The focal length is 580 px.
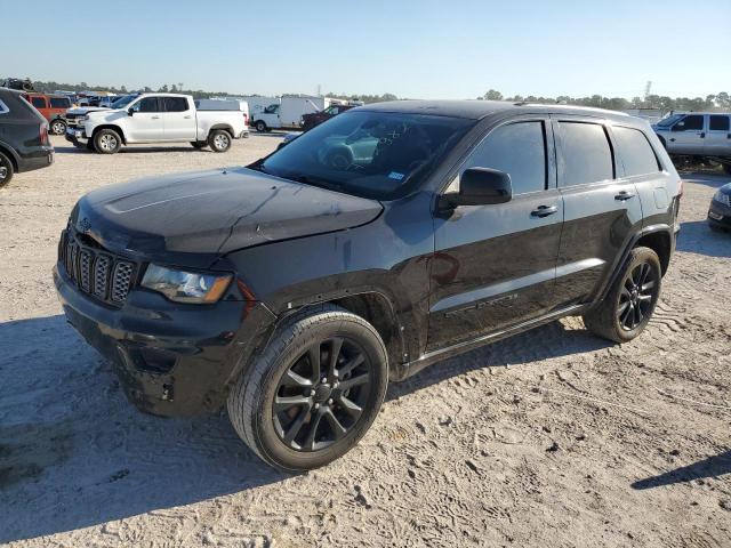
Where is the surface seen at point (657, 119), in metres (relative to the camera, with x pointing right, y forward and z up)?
(15.28, 30.50, 8.10)

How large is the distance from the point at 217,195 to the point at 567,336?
3.21 metres

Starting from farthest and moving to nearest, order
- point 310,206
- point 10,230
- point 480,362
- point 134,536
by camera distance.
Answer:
point 10,230 → point 480,362 → point 310,206 → point 134,536

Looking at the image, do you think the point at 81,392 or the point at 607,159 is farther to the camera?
the point at 607,159

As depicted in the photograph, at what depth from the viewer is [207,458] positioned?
302 centimetres

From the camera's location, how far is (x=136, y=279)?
8.48ft

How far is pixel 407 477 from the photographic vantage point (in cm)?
295

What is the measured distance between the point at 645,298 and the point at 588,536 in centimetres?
275

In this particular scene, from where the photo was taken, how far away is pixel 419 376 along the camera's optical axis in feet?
13.2

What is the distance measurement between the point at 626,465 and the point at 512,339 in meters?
1.68

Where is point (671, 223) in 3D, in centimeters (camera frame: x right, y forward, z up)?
(255, 486, 42)

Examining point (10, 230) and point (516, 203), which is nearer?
point (516, 203)

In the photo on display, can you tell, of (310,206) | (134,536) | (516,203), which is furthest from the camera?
(516,203)

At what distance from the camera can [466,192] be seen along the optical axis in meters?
3.12

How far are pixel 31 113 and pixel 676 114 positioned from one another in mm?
19679

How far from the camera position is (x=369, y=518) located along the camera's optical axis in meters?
2.66

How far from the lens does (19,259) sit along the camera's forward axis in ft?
19.8

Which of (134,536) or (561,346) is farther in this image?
(561,346)

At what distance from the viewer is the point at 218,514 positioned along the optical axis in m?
2.63

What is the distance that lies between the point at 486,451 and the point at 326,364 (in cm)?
105

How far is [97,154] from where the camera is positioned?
16984 millimetres

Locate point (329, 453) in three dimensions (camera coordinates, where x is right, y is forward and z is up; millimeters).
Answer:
(-184, 2973, -918)

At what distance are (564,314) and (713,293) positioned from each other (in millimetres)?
3120
